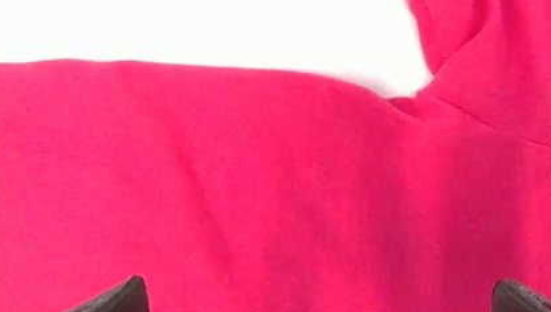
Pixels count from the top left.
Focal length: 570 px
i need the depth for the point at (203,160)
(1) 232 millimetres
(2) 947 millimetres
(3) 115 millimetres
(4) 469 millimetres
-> (1) 232 millimetres
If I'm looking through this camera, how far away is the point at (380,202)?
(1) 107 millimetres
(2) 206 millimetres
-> (2) 206 millimetres
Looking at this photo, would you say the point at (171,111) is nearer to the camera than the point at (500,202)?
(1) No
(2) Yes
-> (1) No
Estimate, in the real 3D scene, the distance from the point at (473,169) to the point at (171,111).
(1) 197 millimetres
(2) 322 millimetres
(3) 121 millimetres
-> (3) 121 millimetres
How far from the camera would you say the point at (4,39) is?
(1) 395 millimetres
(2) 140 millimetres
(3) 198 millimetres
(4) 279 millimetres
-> (4) 279 millimetres
